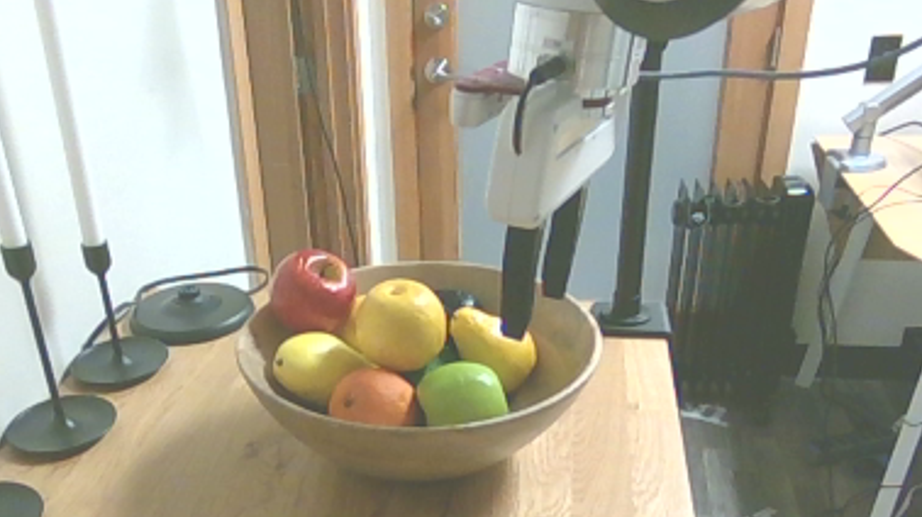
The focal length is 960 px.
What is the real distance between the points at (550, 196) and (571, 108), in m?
0.056
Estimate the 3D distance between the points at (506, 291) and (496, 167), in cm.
10.9
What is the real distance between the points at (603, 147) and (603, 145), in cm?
0.2
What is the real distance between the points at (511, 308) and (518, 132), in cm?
14.5
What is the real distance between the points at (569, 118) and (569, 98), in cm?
1.2
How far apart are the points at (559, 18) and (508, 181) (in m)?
0.106
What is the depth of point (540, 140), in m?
0.581
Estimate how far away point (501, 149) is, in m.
0.593
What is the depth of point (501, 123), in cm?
59.0
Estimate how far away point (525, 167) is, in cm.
58.8
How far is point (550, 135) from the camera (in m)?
0.581
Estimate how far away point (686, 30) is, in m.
0.495
